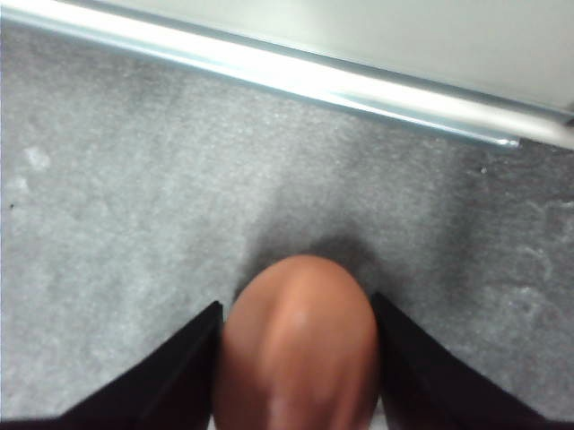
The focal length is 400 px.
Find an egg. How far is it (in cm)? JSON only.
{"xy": [298, 362], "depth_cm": 9.0}
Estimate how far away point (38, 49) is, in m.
0.16
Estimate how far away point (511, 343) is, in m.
0.12
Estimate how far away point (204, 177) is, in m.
0.14
